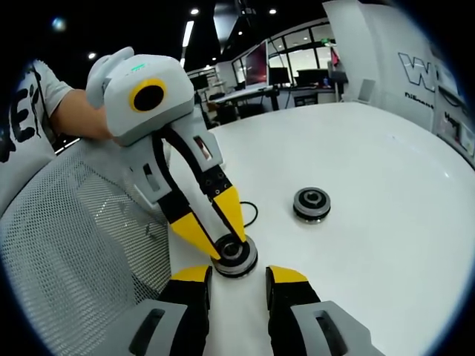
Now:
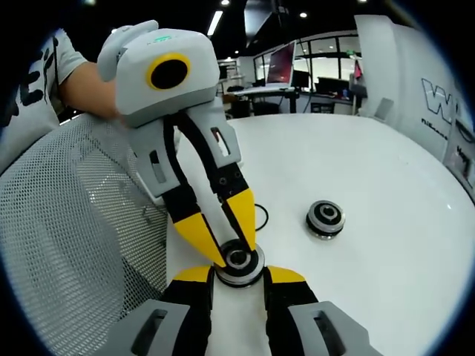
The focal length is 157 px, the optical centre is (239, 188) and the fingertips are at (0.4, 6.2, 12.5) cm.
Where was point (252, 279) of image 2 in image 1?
[246, 267]
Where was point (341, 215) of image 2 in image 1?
[326, 198]
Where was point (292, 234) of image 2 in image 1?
[280, 223]
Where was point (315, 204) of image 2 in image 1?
[299, 192]
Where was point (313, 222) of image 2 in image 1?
[299, 208]
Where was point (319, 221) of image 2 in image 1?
[304, 207]
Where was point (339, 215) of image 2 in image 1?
[324, 198]
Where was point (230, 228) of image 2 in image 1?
[222, 225]
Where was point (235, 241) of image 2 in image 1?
[228, 236]
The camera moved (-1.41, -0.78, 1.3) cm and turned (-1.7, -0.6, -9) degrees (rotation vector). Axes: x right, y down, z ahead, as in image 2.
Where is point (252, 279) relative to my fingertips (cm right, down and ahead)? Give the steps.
In image 1: (246, 267)
Lens distortion: too large to triangulate
Depth: about 10.6 cm
Right of the camera: about 1.0 cm
Down from the camera: about 6.9 cm
Offset = (right, down, depth) - fingertips = (1.0, 6.9, 10.6) - (0.4, 6.2, 12.5) = (0.6, 0.7, -1.9) cm
If I closed now, would that point be between the fingertips? yes
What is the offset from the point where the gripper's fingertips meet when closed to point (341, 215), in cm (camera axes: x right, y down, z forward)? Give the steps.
In image 1: (326, 198)
Lens distortion: too large to triangulate
Depth: about 13.6 cm
Right of the camera: about 10.6 cm
Down from the camera: about 2.7 cm
Offset = (right, down, depth) - fingertips = (10.6, 2.7, 13.6) - (0.4, 6.2, 12.5) = (10.2, -3.5, 1.1) cm
If I closed now, would that point be between the fingertips? no
